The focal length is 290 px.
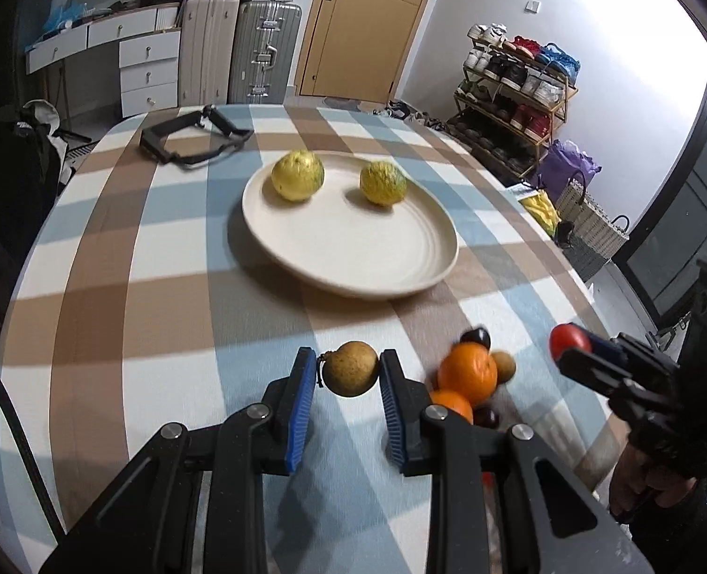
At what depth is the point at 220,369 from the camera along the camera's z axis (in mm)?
174

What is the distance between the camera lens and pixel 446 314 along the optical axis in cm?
26.0

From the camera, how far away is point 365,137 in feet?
1.61

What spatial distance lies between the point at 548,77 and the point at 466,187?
1651 mm

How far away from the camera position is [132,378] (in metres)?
0.15

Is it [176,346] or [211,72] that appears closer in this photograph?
[176,346]

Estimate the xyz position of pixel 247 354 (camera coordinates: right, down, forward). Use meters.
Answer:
(-0.073, 0.047, 0.186)

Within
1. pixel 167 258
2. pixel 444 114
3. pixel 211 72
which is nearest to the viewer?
pixel 167 258

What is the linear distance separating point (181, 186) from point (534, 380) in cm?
43.7

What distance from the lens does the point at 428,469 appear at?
67 mm

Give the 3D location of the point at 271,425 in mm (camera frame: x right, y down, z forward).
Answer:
(-24, 41, 76)

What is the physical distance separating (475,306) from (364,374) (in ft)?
0.65

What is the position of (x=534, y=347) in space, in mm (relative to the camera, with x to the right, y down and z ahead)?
(196, 66, 264)

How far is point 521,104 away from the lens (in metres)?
1.39

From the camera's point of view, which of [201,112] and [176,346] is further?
[201,112]

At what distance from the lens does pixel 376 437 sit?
0.569 ft

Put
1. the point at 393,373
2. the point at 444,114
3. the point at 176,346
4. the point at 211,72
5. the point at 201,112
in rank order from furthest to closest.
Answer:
1. the point at 444,114
2. the point at 211,72
3. the point at 201,112
4. the point at 176,346
5. the point at 393,373

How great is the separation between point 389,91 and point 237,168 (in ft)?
9.96

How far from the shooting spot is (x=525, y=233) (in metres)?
0.43

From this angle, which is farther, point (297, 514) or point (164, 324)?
point (164, 324)

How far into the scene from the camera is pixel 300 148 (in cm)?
39.6

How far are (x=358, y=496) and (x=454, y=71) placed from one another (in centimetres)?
292.0

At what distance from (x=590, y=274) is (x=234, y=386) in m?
1.59
